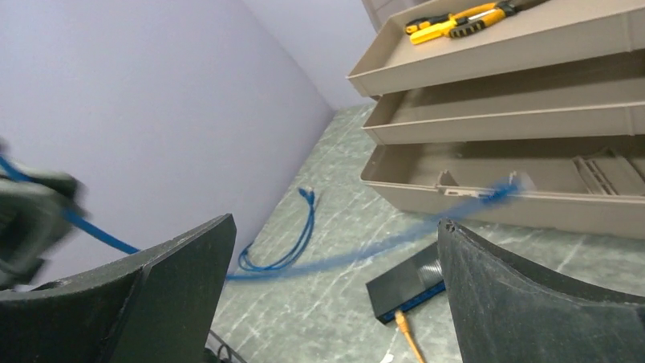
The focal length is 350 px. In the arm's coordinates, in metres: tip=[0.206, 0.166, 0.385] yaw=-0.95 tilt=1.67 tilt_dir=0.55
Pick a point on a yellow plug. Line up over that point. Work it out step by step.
Yellow plug: pixel (400, 317)
Spot straight below the gripper: below the image
Offset right in the image ≈ -0.151 m
Offset up in the image ≈ 0.143 m
Image right, in the arm's axes = (cos(yaw), sin(yaw)) = (cos(-0.95), sin(-0.95)) = (0.582, -0.813)
Image up, in the arm's axes = (-sin(yaw), cos(yaw)) = (0.813, 0.582)
Move = offset right * image right + offset up * image up = -0.151 * (0.582, -0.813) + 0.143 * (0.813, 0.582) = (0.028, 0.206) m
Target = tip + move = (0.206, 0.166) + (0.028, 0.206) = (0.234, 0.372) m
Distance to move = sqrt(0.028^2 + 0.206^2) = 0.208 m
Lined up already (within 0.02 m)? 0.208 >= 0.02, so no
